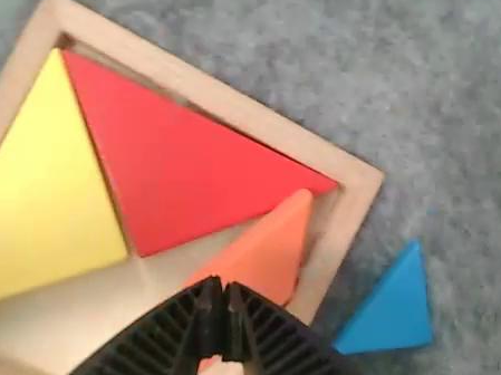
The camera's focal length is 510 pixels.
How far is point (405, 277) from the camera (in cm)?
17.3
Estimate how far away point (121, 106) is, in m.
0.16
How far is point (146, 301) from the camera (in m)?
0.17
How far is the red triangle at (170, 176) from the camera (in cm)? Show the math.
Real span ≈ 4.8 cm
Edges: (136, 247), (201, 115)
Apparent span = √((201 − 136)² + (247 − 115)²) = 147 px
Depth = focal length × real span ÷ apparent span = 510 × 4.8 ÷ 147 = 16.7 cm
